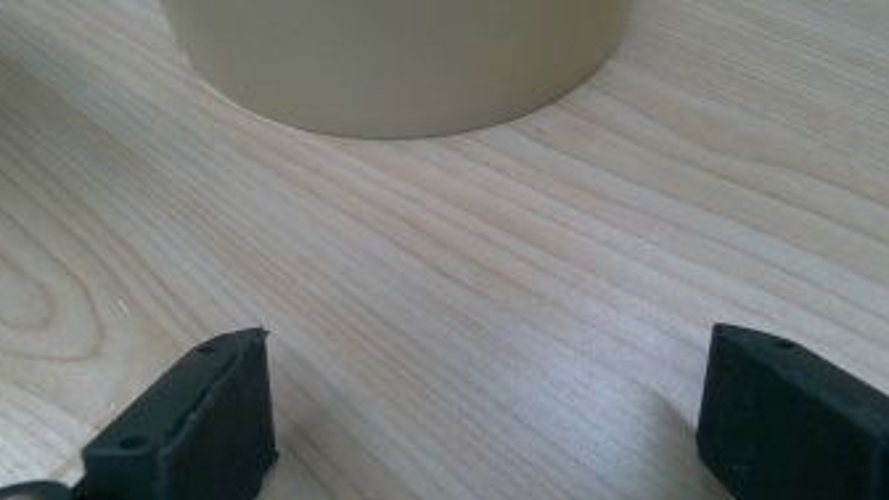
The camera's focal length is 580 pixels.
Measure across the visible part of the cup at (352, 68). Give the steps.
Physical size ~ 10.0 cm
Opposite edges: (199, 68), (593, 68)
Size in pixels = 593 - 199 = 394 px
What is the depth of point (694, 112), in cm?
14.4
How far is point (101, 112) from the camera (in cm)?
14.5
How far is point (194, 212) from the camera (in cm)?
12.9
